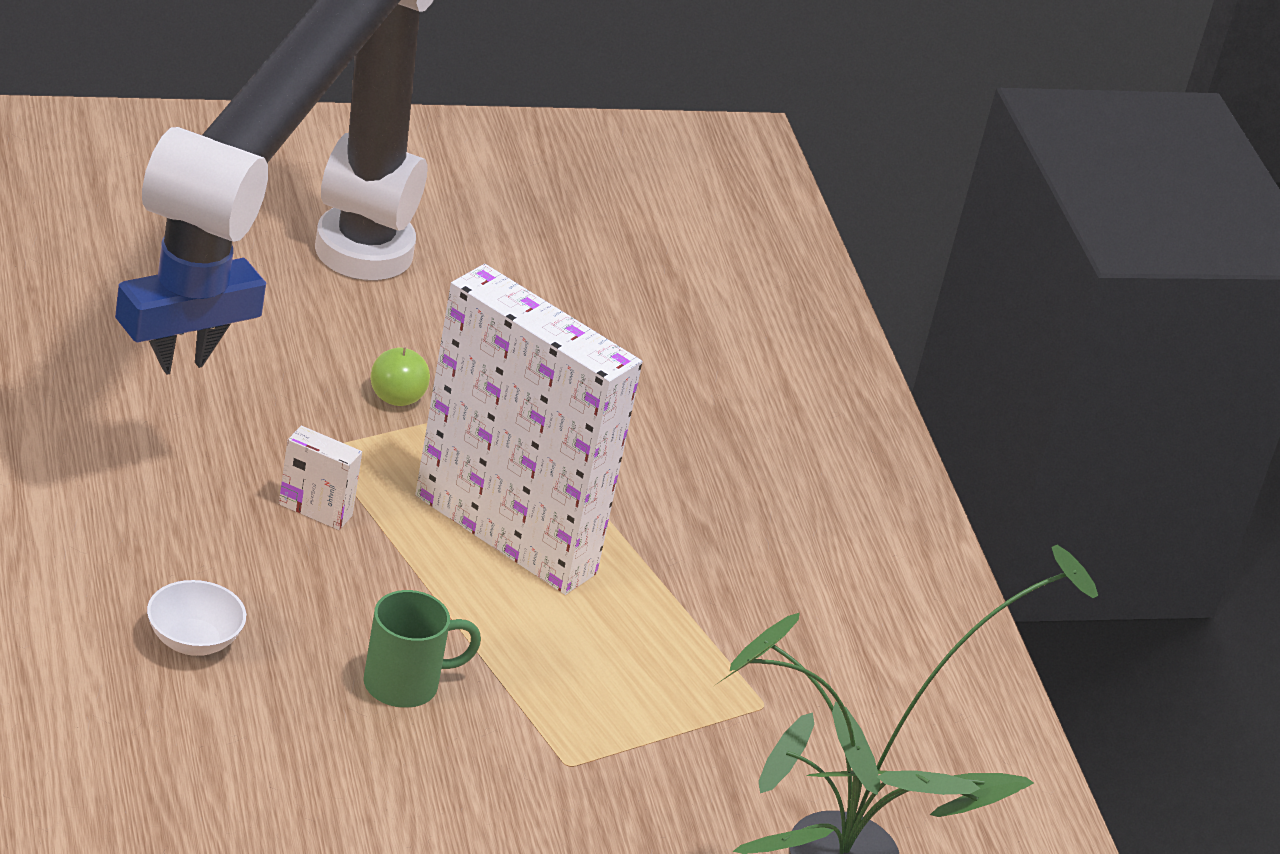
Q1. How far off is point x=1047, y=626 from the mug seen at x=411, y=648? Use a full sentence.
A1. The real-world distance between the mug seen at x=411, y=648 and point x=1047, y=626 is approximately 183 centimeters.

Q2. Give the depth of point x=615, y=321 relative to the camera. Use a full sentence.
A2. The estimated depth of point x=615, y=321 from the camera is 383 centimeters.

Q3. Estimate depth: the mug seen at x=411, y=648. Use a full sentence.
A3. The range from the camera to the mug seen at x=411, y=648 is 321 centimeters.

